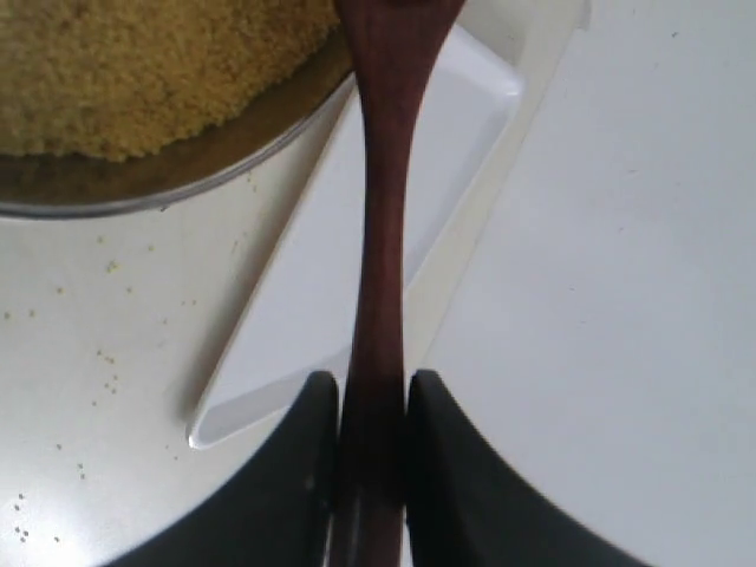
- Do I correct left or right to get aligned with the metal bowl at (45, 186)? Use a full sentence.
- The lateral correction needed for the metal bowl at (45, 186) is to the left.
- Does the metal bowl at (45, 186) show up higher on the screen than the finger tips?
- Yes.
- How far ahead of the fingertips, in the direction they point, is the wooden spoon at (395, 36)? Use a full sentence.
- The remaining forward travel before the fingers are even with the wooden spoon at (395, 36) is 0.4in.
